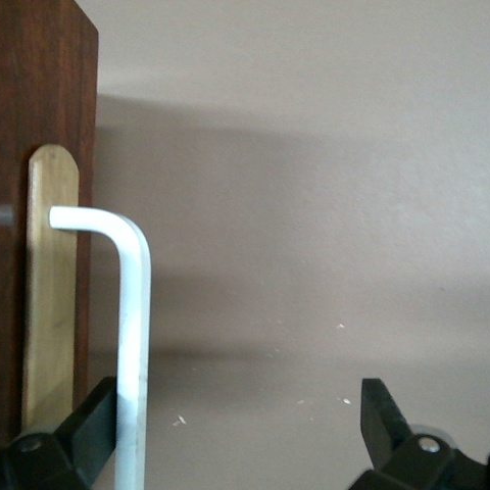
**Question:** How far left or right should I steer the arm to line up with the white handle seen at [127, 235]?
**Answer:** 3.8 cm to the left

